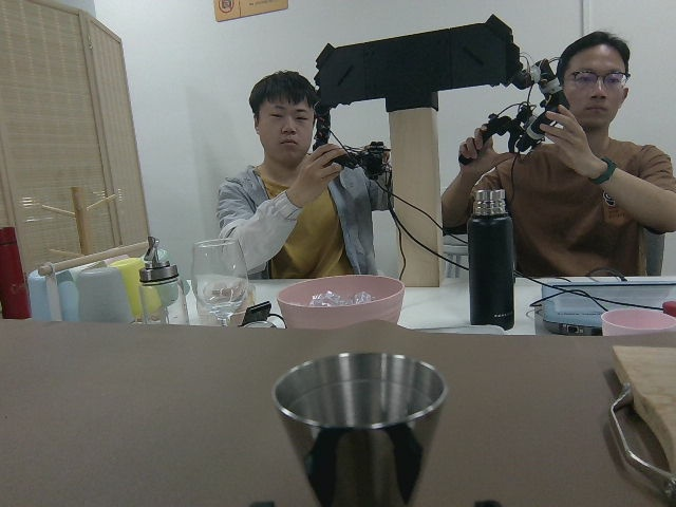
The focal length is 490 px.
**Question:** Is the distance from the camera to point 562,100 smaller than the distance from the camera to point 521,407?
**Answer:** No

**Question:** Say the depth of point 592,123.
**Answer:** 132.0 cm

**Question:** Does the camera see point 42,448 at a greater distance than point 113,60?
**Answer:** No

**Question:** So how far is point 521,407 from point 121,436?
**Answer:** 28.3 cm

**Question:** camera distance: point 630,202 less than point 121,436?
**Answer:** No

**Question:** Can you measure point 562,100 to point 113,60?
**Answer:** 182.3 cm

